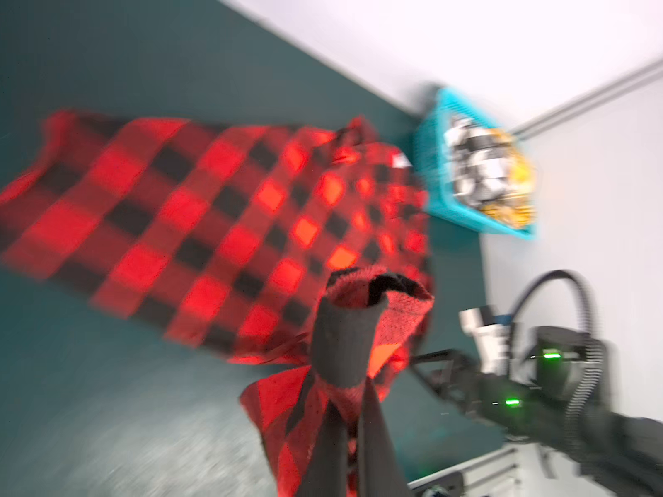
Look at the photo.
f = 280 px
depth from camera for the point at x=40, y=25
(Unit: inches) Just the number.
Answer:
13.3
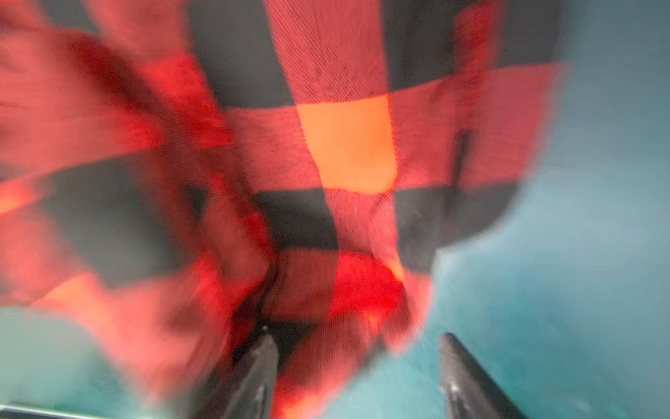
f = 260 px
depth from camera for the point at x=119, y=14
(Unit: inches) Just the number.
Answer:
4.6
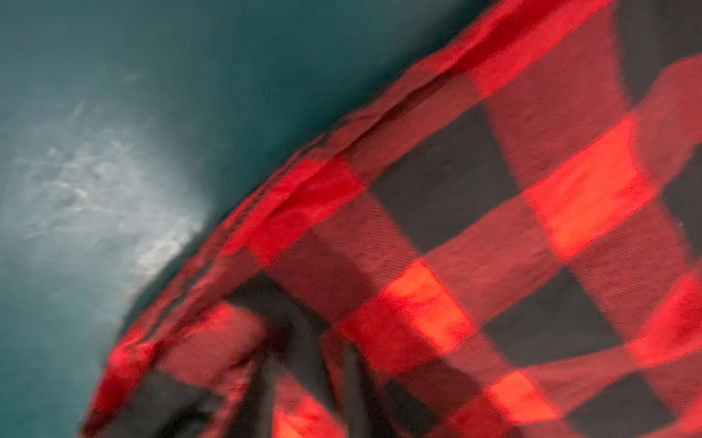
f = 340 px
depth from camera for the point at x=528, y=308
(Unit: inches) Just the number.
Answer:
5.5
